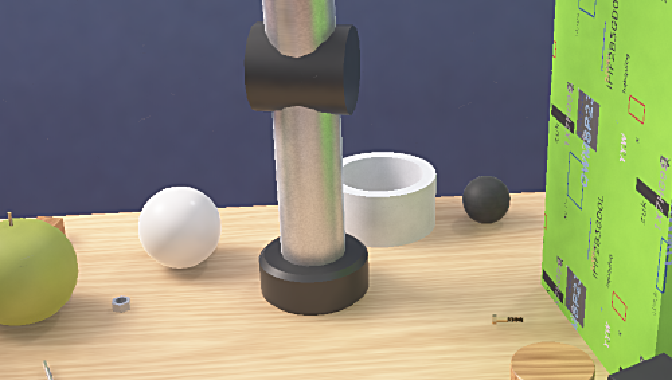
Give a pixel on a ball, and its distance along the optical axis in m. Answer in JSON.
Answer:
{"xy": [179, 227], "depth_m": 0.819}

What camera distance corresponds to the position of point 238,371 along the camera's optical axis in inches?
28.30

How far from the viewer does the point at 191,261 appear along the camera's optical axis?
0.835 m

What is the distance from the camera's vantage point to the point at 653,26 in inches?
22.60

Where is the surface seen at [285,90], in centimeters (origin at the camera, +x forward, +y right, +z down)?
(71.6, -3.5, -6.9)

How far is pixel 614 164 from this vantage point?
64.7 cm

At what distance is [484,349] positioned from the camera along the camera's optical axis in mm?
728

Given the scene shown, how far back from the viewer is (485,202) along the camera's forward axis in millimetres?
885

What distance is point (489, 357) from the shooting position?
2.358ft

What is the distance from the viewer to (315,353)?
73.4 centimetres

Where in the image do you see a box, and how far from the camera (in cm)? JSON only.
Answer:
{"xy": [656, 141], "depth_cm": 58.7}
